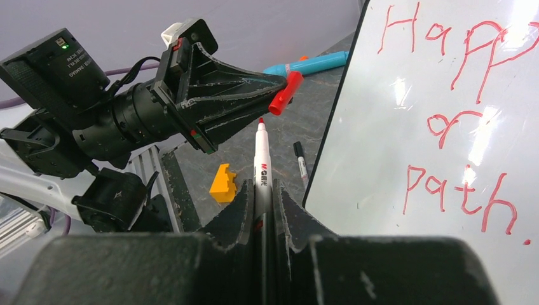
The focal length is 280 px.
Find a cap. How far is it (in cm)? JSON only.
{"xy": [285, 94], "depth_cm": 20.7}
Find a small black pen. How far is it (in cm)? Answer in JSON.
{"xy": [301, 166], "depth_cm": 45.7}
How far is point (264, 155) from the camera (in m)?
0.160
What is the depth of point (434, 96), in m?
0.244
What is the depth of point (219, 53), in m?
0.676
